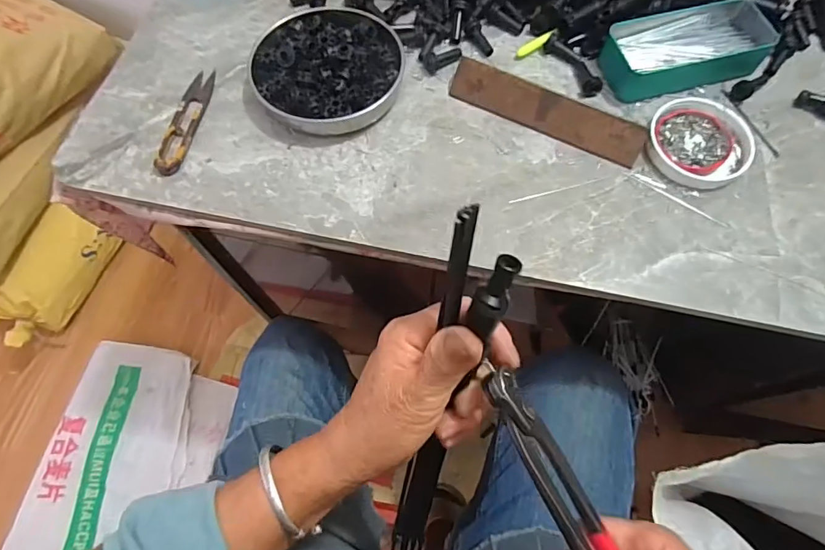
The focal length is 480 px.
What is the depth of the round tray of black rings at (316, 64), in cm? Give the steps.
Opposite edges: (248, 71), (404, 71)
Real span ≈ 14.6 cm
Apparent span = 404 − 248 = 156 px
Distance = focal length × real span ÷ apparent span = 480 × 14.6 ÷ 156 = 44.9 cm
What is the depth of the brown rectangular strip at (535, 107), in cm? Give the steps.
Opposite edges: (453, 75), (644, 150)
Real span ≈ 18.5 cm
Apparent span = √((644 − 453)² + (150 − 75)²) = 205 px
Distance = focal length × real span ÷ apparent span = 480 × 18.5 ÷ 205 = 43.3 cm
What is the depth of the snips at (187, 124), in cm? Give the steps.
Opposite edges: (212, 71), (165, 177)
Real span ≈ 10.5 cm
Apparent span = √((212 − 165)² + (177 − 71)²) = 116 px
Distance = focal length × real span ÷ apparent span = 480 × 10.5 ÷ 116 = 43.4 cm
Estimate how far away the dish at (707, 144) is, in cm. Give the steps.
Opposite edges: (646, 144), (756, 144)
Real span ≈ 9.8 cm
Apparent span = 756 − 646 = 110 px
Distance = focal length × real span ÷ apparent span = 480 × 9.8 ÷ 110 = 42.8 cm
